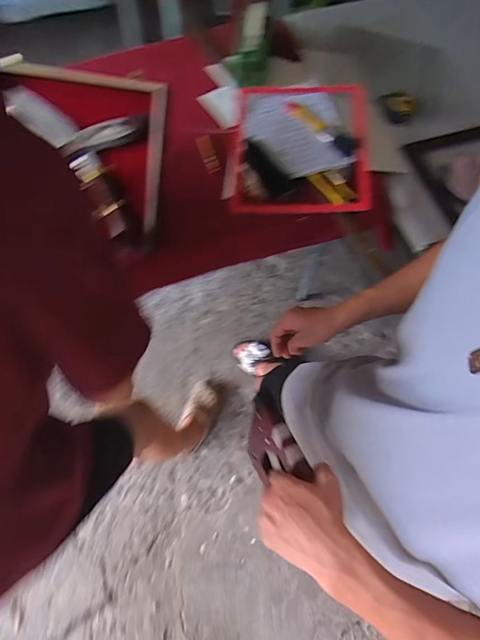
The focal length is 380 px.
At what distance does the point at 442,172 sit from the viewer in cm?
84.3

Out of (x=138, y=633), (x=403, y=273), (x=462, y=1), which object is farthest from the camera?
(x=138, y=633)

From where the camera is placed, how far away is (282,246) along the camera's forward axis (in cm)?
86.6

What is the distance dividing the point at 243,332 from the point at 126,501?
0.717m

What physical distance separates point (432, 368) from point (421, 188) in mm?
680

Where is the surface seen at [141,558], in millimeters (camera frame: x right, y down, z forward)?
(-318, 769, 1227)

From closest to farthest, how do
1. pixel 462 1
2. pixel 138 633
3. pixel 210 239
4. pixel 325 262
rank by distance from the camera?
1. pixel 210 239
2. pixel 462 1
3. pixel 138 633
4. pixel 325 262

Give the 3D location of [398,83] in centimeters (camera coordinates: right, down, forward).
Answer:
(44.9, -67.1, 108.0)

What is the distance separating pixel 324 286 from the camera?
61.32 inches

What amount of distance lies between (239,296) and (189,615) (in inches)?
42.94

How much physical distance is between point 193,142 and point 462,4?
0.910 metres

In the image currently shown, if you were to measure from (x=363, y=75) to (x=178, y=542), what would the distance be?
151.0 cm

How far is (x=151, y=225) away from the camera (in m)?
0.730

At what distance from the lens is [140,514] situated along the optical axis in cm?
126.0

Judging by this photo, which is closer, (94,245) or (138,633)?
(94,245)

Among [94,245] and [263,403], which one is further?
[94,245]

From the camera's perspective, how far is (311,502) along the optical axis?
0.378m

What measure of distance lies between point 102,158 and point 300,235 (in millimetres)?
429

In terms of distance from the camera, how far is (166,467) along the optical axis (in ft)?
4.297

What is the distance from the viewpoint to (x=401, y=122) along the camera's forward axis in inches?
35.87

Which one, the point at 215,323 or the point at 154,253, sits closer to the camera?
the point at 154,253

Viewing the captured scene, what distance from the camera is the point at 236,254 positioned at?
84.4 cm

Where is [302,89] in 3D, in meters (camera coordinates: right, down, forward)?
(0.141, -0.519, 0.858)
